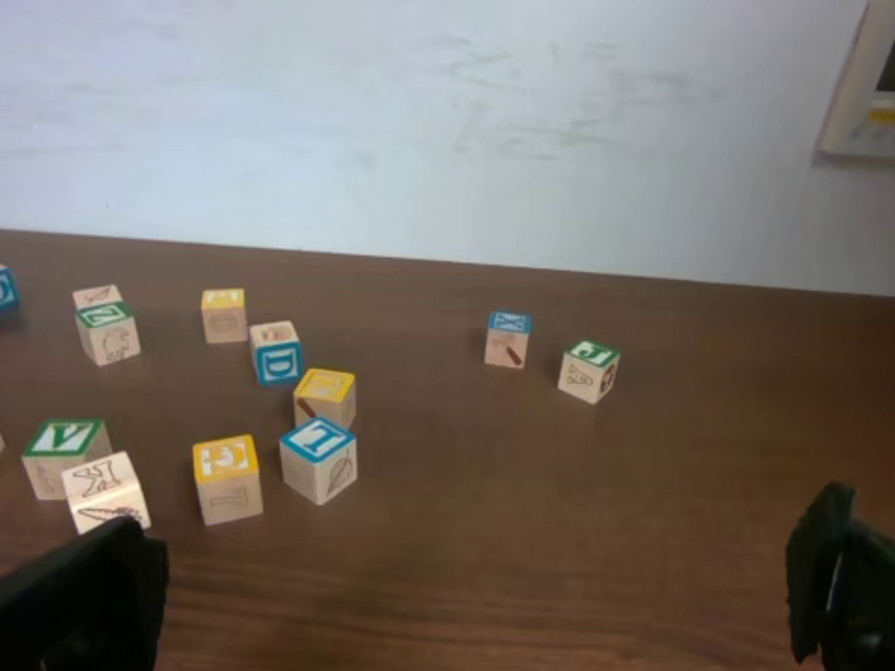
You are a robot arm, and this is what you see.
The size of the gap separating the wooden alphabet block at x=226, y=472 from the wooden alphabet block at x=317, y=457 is 14 millimeters.
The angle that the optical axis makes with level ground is 29°.
